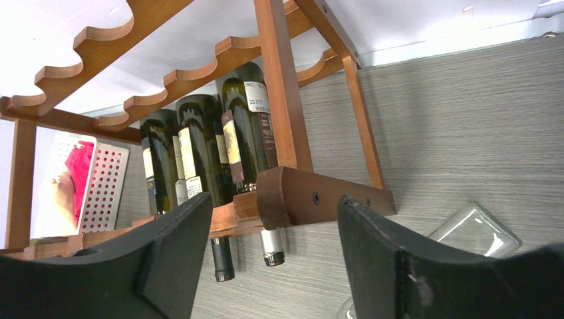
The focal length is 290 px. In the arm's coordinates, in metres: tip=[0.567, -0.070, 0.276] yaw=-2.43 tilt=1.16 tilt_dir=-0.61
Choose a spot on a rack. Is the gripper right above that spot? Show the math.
Rack: at (294, 199)
Going straight down, the gripper lands at: (272, 197)
Offset right in the image ≈ 0.014 m
Offset up in the image ≈ -0.002 m
Image right, in the arm's axes = (cos(yaw), sin(yaw)) = (cos(-2.43), sin(-2.43)) = (-0.757, -0.653)
Image up, in the arm's axes = (-sin(yaw), cos(yaw)) = (0.653, -0.757)
Move = offset right * image right + offset up * image up = 0.014 * (-0.757, -0.653) + (-0.002) * (0.653, -0.757) = (-0.012, -0.008) m
Goal = tip + move = (0.567, -0.070) + (-0.012, -0.008) = (0.555, -0.078) m
Distance to move = sqrt((-0.012)^2 + (-0.008)^2) = 0.014 m
Lined up (within 0.02 m)? 0.014 < 0.02, so yes
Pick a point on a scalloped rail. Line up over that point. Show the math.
Scalloped rail: at (102, 44)
Going straight down, the gripper lands at: (272, 197)
Offset right in the image ≈ -0.208 m
Offset up in the image ≈ 0.169 m
Image right, in the arm's axes = (cos(yaw), sin(yaw)) = (cos(-2.43), sin(-2.43)) = (-0.757, -0.653)
Image up, in the arm's axes = (-sin(yaw), cos(yaw)) = (0.653, -0.757)
Move = offset right * image right + offset up * image up = -0.208 * (-0.757, -0.653) + 0.169 * (0.653, -0.757) = (0.268, 0.008) m
Goal = tip + move = (0.567, -0.070) + (0.268, 0.008) = (0.835, -0.062) m
Distance to move = sqrt(0.268^2 + 0.008^2) = 0.268 m
Lined up already (within 0.02 m)? 0.268 >= 0.02, so no
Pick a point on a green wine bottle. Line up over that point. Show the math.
Green wine bottle: at (159, 124)
Going straight down, the gripper lands at: (272, 197)
Offset right in the image ≈ -0.337 m
Offset up in the image ≈ 0.159 m
Image right, in the arm's axes = (cos(yaw), sin(yaw)) = (cos(-2.43), sin(-2.43)) = (-0.757, -0.653)
Image up, in the arm's axes = (-sin(yaw), cos(yaw)) = (0.653, -0.757)
Move = offset right * image right + offset up * image up = -0.337 * (-0.757, -0.653) + 0.159 * (0.653, -0.757) = (0.359, 0.100) m
Goal = tip + move = (0.567, -0.070) + (0.359, 0.100) = (0.926, 0.030) m
Distance to move = sqrt(0.359^2 + 0.100^2) = 0.373 m
Lined up already (within 0.02 m)? 0.373 >= 0.02, so no
